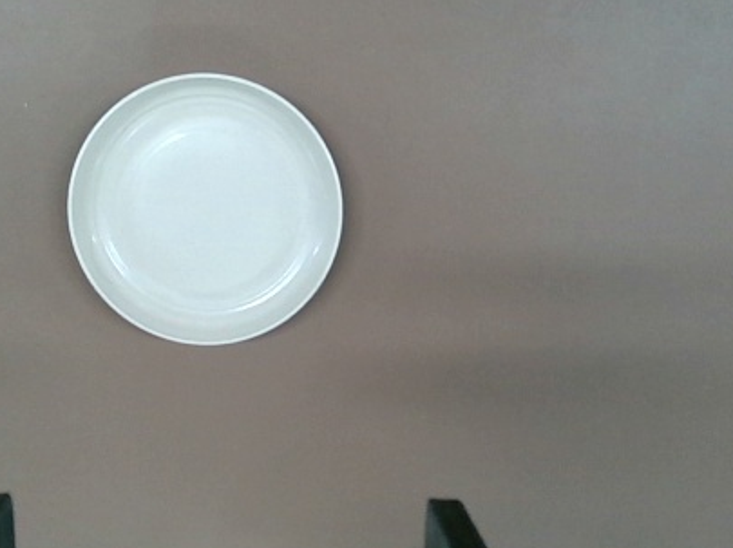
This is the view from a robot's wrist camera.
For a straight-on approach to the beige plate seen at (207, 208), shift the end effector 3 cm left and 6 cm up.
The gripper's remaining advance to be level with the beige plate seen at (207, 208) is 37 cm.
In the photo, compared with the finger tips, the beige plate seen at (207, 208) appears higher.
